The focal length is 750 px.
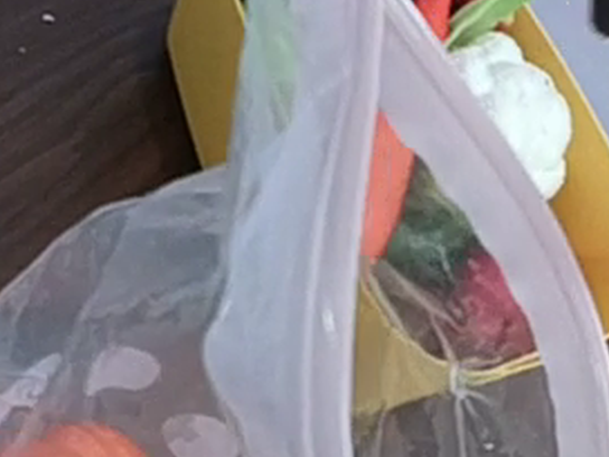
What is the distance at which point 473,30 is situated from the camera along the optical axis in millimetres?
408

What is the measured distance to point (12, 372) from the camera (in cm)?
30.8

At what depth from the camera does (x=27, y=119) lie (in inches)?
15.65

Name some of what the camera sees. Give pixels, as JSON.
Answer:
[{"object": "zipper", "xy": [484, 187]}]

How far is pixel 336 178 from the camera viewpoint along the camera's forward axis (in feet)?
0.323

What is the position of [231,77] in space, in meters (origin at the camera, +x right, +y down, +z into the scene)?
(-0.035, -0.072, 0.357)

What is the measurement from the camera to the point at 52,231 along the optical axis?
14.63 inches

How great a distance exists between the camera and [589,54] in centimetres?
64.5

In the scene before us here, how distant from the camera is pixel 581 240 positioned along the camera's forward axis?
0.436 meters

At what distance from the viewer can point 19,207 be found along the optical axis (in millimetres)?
371

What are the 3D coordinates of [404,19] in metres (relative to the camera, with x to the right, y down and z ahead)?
(0.014, -0.031, 0.107)
